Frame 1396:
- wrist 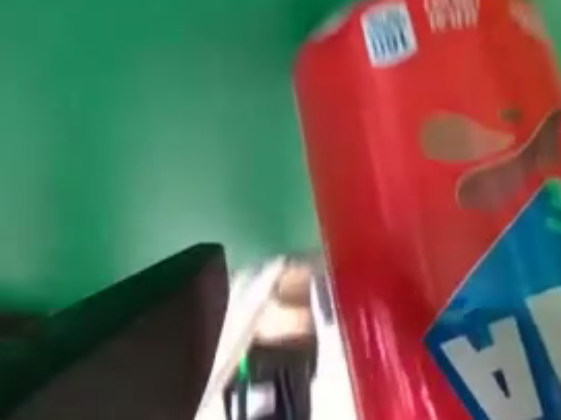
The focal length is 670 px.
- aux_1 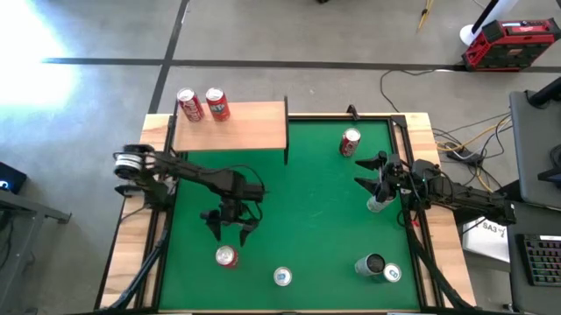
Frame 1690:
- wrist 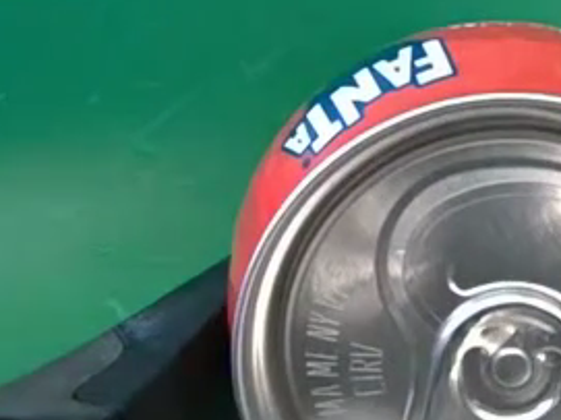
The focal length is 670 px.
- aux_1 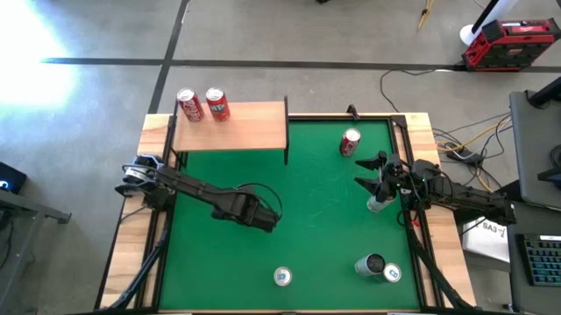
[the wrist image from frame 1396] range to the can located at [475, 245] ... 12.3 cm.
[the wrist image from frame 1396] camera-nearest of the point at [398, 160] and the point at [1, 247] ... The point at [398, 160].
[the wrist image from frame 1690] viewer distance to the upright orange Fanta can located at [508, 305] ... 6.5 cm.
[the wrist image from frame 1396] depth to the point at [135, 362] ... 8.5 cm.
